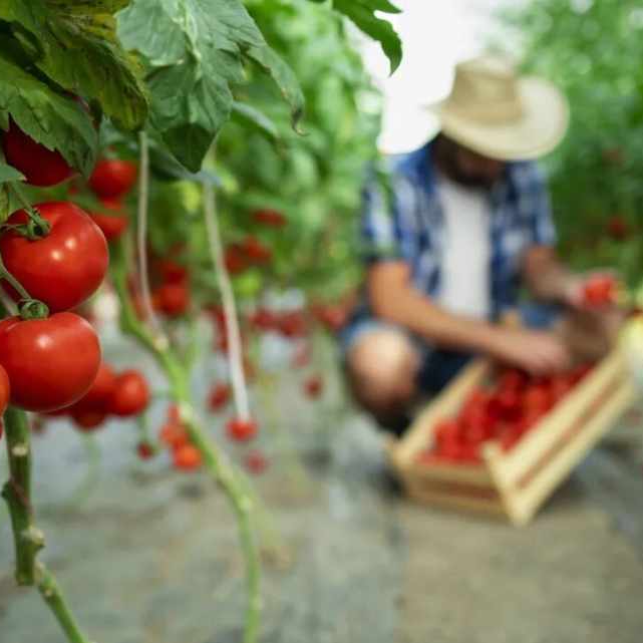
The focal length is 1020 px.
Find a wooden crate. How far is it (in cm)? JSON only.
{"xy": [527, 457], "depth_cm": 195.2}
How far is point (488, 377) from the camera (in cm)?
242.3
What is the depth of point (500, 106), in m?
2.40
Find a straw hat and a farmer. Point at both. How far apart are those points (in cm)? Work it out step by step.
Straw hat: pixel (503, 111), depth ≈ 239.7 cm
Farmer: pixel (468, 250), depth ≈ 258.2 cm
Offset across the image ≈ 31.5 cm
Depth offset = 258.2 - 239.7 = 18.5 cm
Straight-line distance = sqrt(offset across the image^2 + depth offset^2) = sqrt(31.5^2 + 18.5^2) = 36.5 cm
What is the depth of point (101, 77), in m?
0.74
